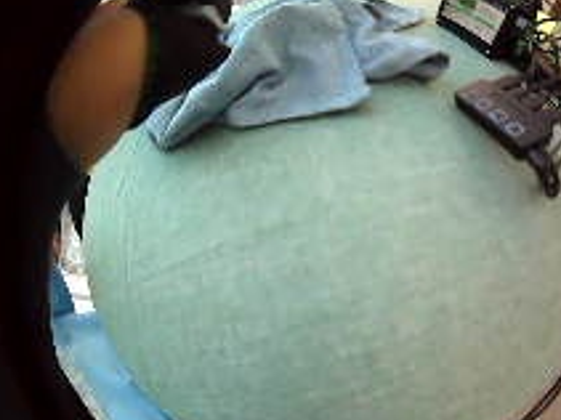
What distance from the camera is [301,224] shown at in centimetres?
14.3

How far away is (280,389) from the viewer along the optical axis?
0.110 meters

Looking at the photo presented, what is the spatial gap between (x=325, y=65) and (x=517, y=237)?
216mm

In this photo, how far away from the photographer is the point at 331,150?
156 millimetres

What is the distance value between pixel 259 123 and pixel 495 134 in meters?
0.194

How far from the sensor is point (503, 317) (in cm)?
7.4

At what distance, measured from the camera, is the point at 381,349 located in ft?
0.327

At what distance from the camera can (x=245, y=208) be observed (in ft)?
0.528

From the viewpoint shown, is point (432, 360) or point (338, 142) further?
point (338, 142)

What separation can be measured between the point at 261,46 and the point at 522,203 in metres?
0.254

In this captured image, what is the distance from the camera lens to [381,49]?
0.511ft

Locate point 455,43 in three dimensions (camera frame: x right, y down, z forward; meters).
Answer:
(0.212, -0.247, 0.174)

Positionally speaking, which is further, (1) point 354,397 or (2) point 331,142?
(2) point 331,142

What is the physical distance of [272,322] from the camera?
5.00 inches

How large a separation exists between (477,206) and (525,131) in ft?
0.232

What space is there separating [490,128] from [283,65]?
18.9cm

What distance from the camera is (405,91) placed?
0.157 m

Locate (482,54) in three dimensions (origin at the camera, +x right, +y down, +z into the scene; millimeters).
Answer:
(243, -229, 152)

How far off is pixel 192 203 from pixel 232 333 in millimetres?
106

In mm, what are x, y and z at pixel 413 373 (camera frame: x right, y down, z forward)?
(69, 99, 87)

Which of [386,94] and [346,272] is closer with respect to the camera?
[346,272]
